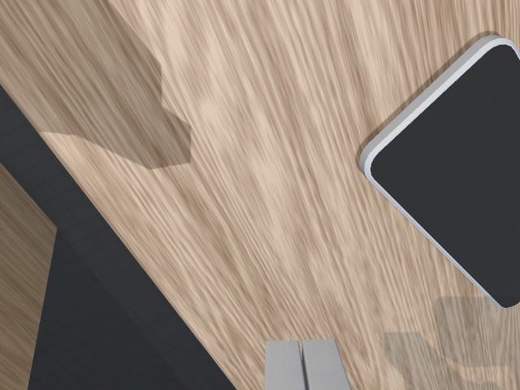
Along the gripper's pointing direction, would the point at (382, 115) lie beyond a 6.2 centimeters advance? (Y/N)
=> Y
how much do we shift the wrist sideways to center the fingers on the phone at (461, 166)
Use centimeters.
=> Right 8.0 centimeters
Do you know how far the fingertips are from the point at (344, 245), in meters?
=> 0.115 meters
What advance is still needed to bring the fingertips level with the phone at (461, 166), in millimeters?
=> 103 millimeters
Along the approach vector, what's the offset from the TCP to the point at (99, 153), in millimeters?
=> 72 millimeters
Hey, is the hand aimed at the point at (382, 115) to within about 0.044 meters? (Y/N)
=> N
